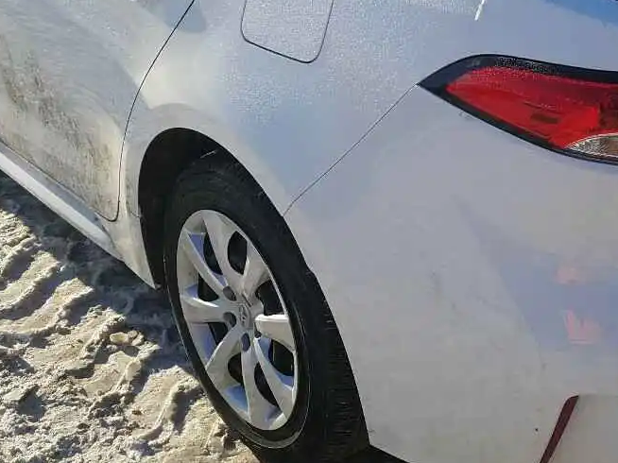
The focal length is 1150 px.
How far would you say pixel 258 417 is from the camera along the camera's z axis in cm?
255

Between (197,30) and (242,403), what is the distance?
32.8 inches

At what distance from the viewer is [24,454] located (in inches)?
108

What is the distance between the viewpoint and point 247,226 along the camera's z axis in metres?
2.32

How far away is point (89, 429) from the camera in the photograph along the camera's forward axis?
280 cm

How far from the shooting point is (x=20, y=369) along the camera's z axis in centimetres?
303

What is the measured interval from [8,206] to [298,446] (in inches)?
68.9

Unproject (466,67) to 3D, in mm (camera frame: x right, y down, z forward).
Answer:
(254, -266, 1833)

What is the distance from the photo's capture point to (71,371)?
301 cm

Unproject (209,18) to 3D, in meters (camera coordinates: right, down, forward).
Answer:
(-0.20, -0.43, 2.31)

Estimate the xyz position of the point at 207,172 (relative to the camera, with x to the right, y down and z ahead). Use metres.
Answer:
(-0.21, -0.12, 2.42)

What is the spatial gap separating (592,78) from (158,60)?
42.2 inches

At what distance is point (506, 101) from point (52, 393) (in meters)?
1.58

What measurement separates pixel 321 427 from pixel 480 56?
0.89 metres

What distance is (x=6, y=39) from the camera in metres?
3.14

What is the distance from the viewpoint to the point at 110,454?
2721mm

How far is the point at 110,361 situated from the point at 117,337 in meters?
0.10

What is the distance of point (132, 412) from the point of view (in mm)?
2853
